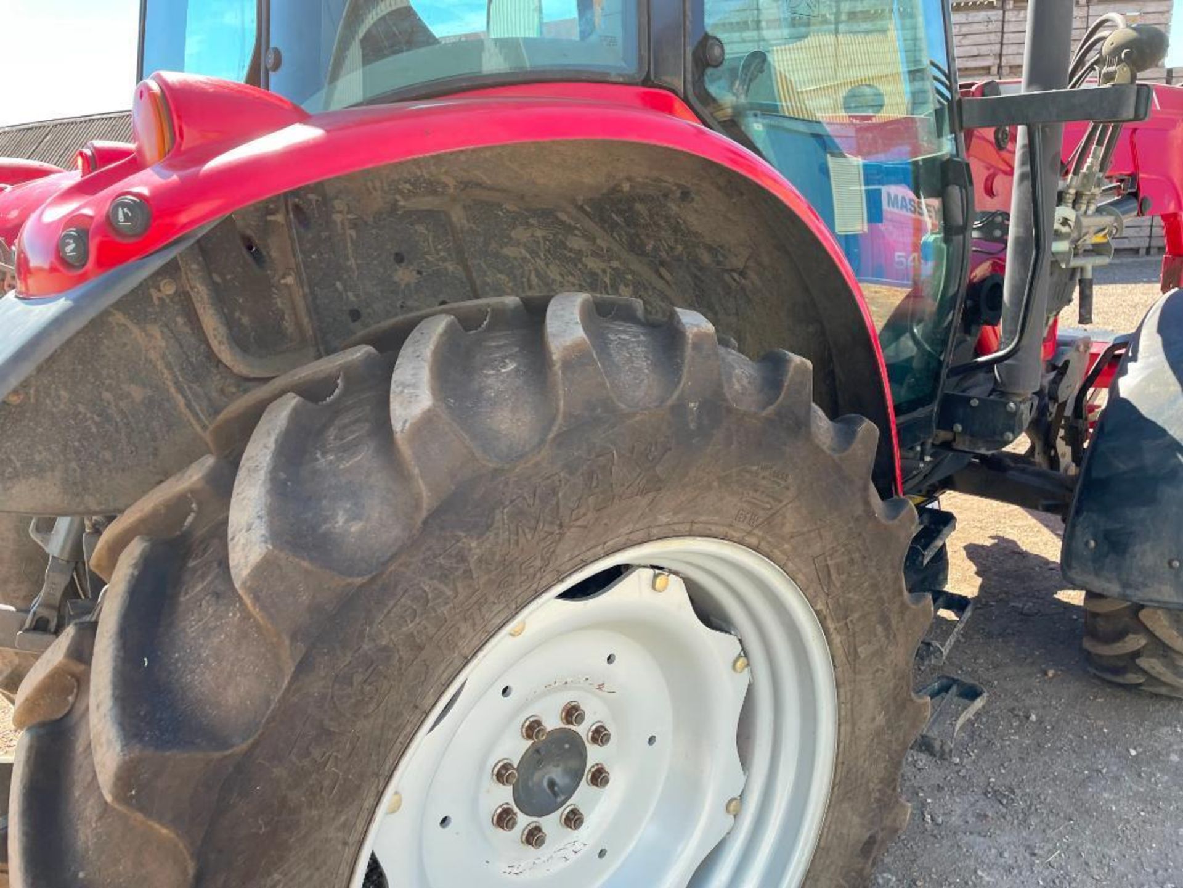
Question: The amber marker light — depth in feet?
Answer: 7.0 feet

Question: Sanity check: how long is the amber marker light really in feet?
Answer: 0.4 feet

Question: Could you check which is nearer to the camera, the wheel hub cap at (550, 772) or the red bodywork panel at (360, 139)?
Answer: the red bodywork panel

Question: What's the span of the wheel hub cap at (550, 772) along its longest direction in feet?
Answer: 0.5 feet

